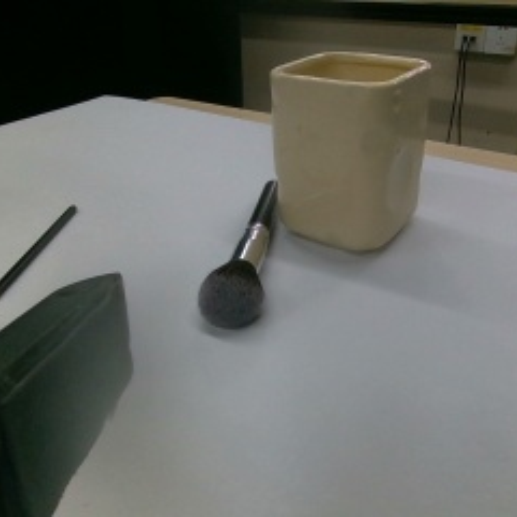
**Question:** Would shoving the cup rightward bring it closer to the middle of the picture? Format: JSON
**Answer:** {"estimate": "no"}

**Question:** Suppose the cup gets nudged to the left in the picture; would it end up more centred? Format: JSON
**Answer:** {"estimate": "yes"}

